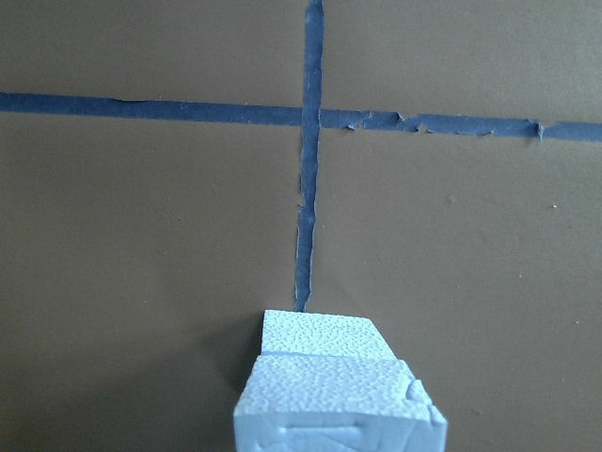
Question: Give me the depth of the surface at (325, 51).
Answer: 233 mm

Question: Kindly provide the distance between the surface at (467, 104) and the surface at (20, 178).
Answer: 244 mm

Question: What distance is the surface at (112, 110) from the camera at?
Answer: 230 mm

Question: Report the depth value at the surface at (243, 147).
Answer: 236 mm

